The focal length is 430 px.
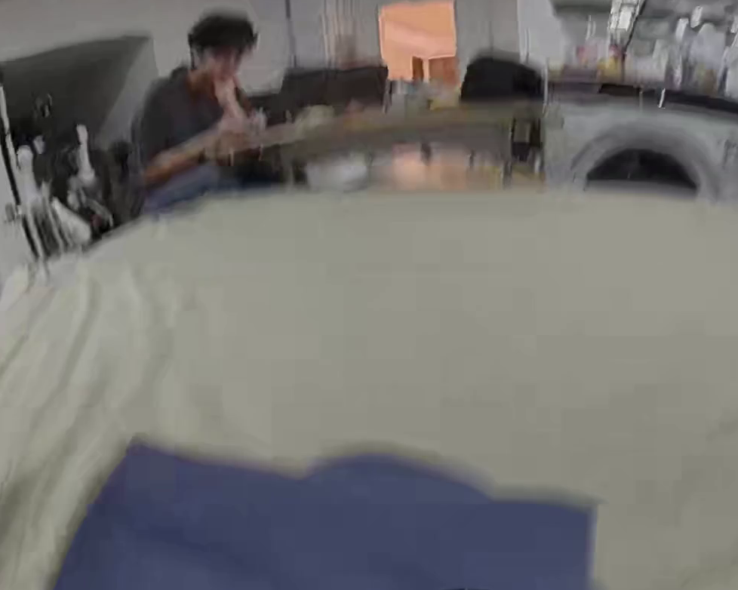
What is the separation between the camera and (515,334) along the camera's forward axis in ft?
0.961

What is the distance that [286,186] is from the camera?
1.584m

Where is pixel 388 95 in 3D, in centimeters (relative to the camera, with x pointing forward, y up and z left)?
(137.1, 67.0, -3.5)

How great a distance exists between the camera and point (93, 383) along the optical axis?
355 millimetres

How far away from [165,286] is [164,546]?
1.441 ft

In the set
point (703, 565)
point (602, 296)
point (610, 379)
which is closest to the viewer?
point (703, 565)

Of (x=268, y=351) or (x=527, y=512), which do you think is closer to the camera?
(x=527, y=512)

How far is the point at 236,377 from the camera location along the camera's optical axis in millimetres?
309

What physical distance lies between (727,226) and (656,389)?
1.700 ft

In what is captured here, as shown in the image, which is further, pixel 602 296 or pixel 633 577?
pixel 602 296

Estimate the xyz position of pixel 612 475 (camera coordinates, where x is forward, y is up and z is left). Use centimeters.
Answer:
(16.5, -8.2, -11.4)

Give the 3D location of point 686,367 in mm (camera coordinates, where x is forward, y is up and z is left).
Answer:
(226, -37, -206)

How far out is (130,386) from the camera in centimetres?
33.4

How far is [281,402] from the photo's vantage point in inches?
10.63

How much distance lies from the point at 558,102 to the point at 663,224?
0.702 metres

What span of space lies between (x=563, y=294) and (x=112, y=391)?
39.8cm

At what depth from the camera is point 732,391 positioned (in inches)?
7.71

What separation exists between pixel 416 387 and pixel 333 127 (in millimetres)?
1040

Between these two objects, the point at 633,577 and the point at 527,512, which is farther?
the point at 527,512

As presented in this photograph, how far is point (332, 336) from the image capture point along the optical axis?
0.335 metres

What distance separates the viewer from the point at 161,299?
509 mm

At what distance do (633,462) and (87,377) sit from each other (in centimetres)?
45.6

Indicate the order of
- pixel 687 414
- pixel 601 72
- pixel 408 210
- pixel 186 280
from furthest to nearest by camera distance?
1. pixel 601 72
2. pixel 408 210
3. pixel 186 280
4. pixel 687 414
